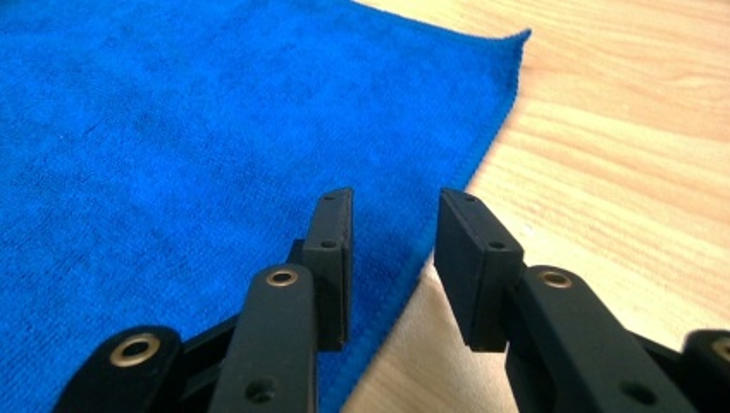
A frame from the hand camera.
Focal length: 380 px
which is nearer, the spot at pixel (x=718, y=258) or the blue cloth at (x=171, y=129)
The spot at pixel (x=718, y=258) is the nearer one.
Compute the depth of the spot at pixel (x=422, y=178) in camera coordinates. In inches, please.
Maybe 5.6 in.
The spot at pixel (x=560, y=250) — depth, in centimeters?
The depth is 12.4 cm.
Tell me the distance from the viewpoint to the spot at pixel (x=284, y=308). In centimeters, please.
It's 6.2 cm away.
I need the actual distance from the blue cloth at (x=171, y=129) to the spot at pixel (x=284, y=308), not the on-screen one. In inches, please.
Close to 5.2 in.
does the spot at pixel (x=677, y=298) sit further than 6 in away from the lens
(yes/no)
No.
